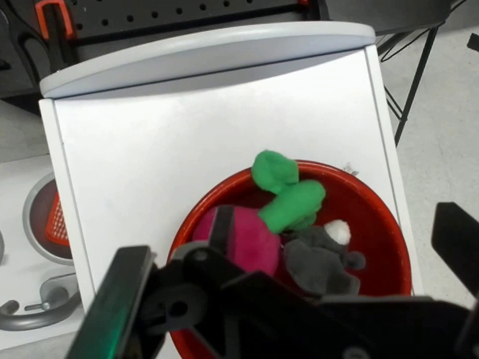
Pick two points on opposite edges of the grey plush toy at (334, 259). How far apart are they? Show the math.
True size ≈ 5.1 cm
Endpoints: (288, 272), (362, 253)
Size in pixels = √((362 - 288)² + (272 - 253)²) = 76 px
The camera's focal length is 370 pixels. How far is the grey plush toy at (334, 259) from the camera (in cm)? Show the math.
Distance = focal length · true size / size in pixels = 370 · 5.1 / 76 = 24.8 cm
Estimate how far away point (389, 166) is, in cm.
29.2
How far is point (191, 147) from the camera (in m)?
0.274
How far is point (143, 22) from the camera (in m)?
0.378
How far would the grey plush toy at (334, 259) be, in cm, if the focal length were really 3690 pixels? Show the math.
Distance = focal length · true size / size in pixels = 3690 · 5.1 / 76 = 247.6 cm
